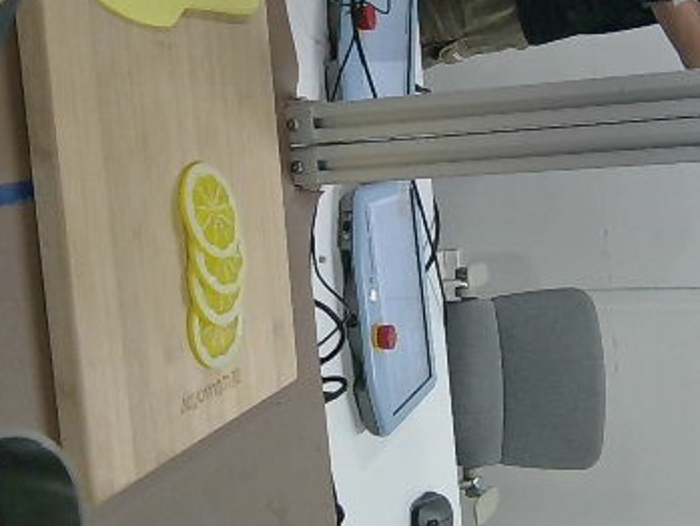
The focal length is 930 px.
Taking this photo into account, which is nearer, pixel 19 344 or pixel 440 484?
pixel 19 344

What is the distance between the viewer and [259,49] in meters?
0.640

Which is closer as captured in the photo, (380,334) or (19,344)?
(19,344)

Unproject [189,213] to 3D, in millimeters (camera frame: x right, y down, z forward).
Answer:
(-93, -29, 541)

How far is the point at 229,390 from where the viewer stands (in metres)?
0.592

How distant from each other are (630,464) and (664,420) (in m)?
0.170

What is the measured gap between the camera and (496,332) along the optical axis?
226.2cm

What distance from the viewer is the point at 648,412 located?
8.562 feet

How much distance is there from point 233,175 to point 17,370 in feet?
0.681

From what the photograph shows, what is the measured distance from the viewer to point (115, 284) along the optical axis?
488 millimetres

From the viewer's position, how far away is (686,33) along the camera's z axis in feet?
5.045

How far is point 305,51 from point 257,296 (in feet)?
1.473

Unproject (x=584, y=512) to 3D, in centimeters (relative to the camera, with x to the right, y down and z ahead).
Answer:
(69.2, 73.6, 274.2)

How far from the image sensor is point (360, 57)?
106.2cm

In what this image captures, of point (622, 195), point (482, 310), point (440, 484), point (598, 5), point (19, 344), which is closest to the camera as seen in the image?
point (19, 344)

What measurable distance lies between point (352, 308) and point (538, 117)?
18.84 inches

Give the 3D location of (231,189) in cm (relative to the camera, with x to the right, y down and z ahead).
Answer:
(-7.6, -4.7, 59.7)

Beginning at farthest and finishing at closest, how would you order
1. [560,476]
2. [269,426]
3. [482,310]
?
[560,476], [482,310], [269,426]

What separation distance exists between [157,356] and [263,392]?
130 millimetres

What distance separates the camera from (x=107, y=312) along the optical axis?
480 mm

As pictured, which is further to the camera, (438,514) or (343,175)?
(438,514)

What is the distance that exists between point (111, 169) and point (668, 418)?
238.8cm

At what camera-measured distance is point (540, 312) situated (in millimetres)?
2244
